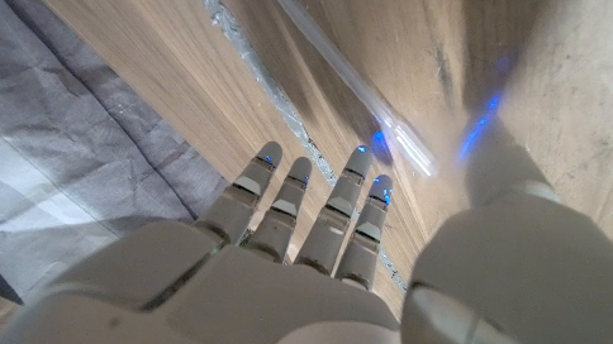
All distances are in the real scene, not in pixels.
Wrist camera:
Straight-line distance, pixel (379,110) to pixel (138,80): 302 mm.
Pixel (380,167) is farther from the camera than pixel (564,186) by 78 mm.
Measured from the camera, the farther of pixel (379,110) and pixel (433,99) is pixel (379,110).
